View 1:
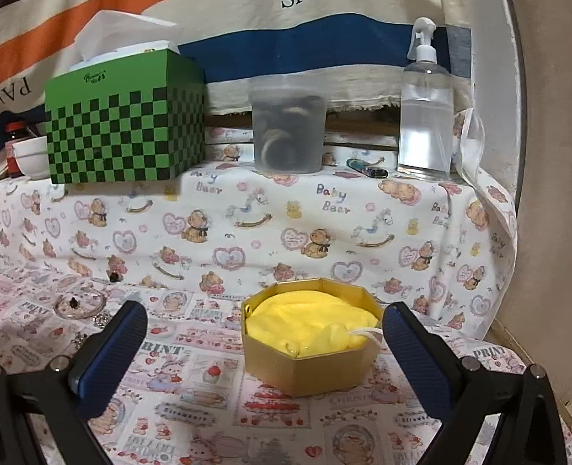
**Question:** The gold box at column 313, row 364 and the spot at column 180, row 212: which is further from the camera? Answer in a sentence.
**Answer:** Of the gold box at column 313, row 364 and the spot at column 180, row 212, the one with the larger depth is the spot at column 180, row 212.

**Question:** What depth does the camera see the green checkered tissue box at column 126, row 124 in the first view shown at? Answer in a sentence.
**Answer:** The range from the camera to the green checkered tissue box at column 126, row 124 in the first view shown is 0.228 meters.

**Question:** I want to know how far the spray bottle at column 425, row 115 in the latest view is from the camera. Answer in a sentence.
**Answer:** The spray bottle at column 425, row 115 in the latest view appears at a camera distance of 0.288 meters.

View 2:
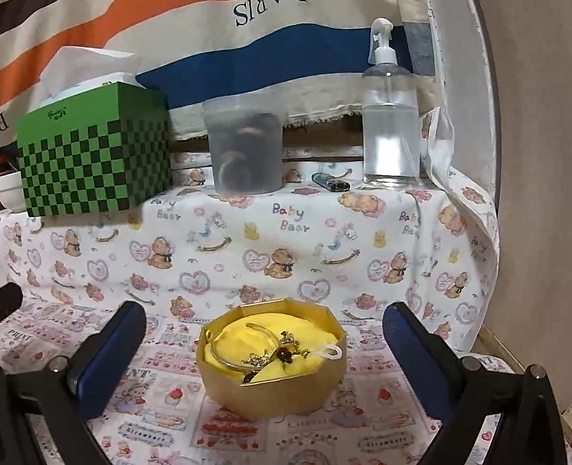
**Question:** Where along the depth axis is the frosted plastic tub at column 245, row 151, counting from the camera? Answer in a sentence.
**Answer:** The range from the camera to the frosted plastic tub at column 245, row 151 is 0.275 meters.

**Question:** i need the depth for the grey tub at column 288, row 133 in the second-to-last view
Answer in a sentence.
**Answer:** The estimated depth of the grey tub at column 288, row 133 in the second-to-last view from the camera is 0.276 meters.

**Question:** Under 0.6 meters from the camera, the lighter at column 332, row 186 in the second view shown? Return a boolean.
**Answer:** true

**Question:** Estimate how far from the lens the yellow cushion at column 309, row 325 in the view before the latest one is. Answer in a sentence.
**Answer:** The yellow cushion at column 309, row 325 in the view before the latest one lies at roughly 0.253 meters from the camera.

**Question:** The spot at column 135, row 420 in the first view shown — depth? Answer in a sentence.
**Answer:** The camera depth at the spot at column 135, row 420 in the first view shown is 0.144 meters.

